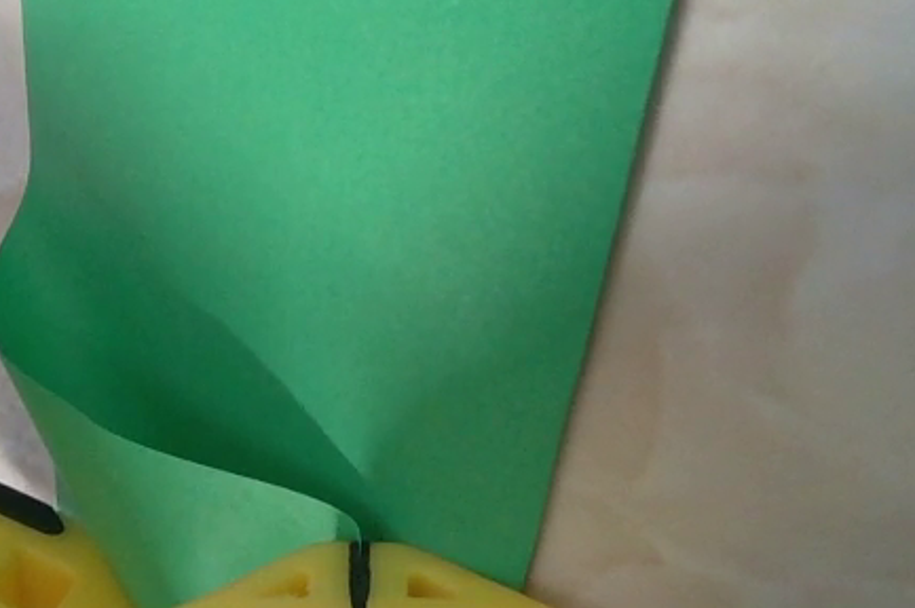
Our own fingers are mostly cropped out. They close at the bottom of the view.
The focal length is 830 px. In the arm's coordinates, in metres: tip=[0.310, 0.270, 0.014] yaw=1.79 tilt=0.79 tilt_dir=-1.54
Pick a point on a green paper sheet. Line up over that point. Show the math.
Green paper sheet: at (345, 1)
Where the gripper would land: (384, 574)
Error right in the picture ≈ -0.005 m
Error up in the picture ≈ 0.062 m
Picture right, in the arm's axes = (cos(yaw), sin(yaw)) = (cos(1.79), sin(1.79)) = (-0.217, 0.976)
Picture up, in the arm's axes = (-sin(yaw), cos(yaw)) = (-0.976, -0.217)
Move = error right × picture right + error up × picture up = -0.005 × (-0.217, 0.976) + 0.062 × (-0.976, -0.217) = (-0.059, -0.018) m
Goal = tip + move = (0.310, 0.270) + (-0.059, -0.018) = (0.251, 0.252) m
Distance to move = √((-0.059)² + (-0.018)²) = 0.062 m
Lined up to begin with (within 0.02 m)? 0.062 ≥ 0.02, so no
